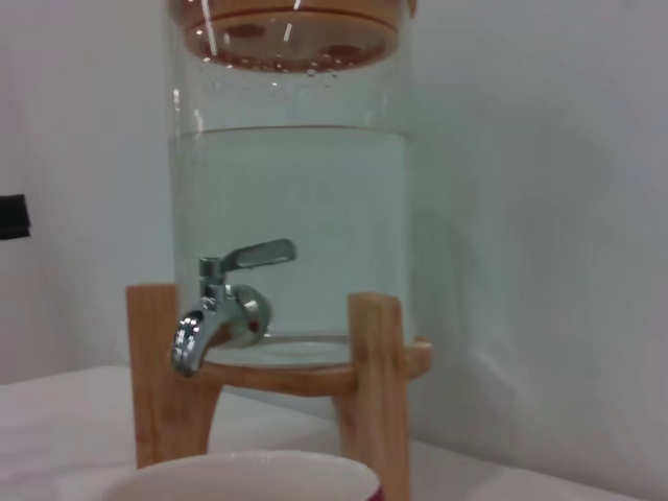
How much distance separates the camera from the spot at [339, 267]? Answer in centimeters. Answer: 34.9 centimeters
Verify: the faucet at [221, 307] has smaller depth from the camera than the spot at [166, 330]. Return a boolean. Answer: True
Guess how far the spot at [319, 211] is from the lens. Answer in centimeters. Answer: 34.5 centimeters
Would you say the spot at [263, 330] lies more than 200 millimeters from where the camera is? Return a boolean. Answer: True
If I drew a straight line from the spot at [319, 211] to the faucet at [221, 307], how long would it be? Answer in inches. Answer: 2.9 inches
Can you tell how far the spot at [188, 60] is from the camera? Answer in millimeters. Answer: 362 millimeters
